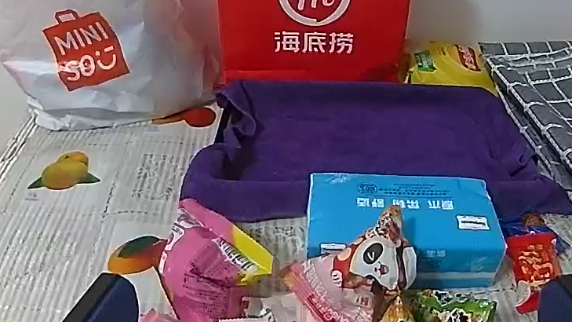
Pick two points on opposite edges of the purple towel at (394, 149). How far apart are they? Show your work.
Physical span ≈ 34.3 cm
Edges: (200, 151), (529, 148)
Span in pixels = √((529 - 200)² + (151 - 148)²) = 329 px
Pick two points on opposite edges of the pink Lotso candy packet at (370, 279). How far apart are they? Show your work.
Physical span ≈ 8.2 cm
Edges: (313, 314), (415, 253)
Span in pixels = √((415 - 313)² + (314 - 253)²) = 119 px
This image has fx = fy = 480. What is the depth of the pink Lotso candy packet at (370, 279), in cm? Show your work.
Distance from the camera = focal length × physical span / span in pixels = 480 × 8.2 / 119 = 33.1 cm
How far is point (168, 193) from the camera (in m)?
0.463
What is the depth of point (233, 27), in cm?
55.6
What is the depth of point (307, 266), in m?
0.328
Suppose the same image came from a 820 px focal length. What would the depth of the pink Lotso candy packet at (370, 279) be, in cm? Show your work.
Distance from the camera = focal length × physical span / span in pixels = 820 × 8.2 / 119 = 56.5 cm
